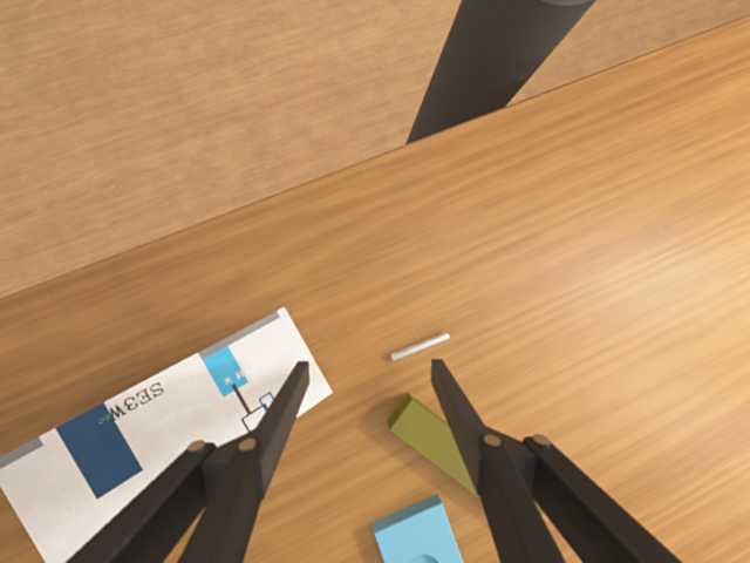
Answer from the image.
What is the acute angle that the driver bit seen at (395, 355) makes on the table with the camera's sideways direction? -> About 20 deg.
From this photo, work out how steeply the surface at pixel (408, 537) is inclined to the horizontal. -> About 0 deg.
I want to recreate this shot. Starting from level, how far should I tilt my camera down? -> About 84 deg.
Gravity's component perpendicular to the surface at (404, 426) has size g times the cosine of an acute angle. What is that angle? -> About 0 deg.
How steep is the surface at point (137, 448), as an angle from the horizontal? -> About 17 deg.
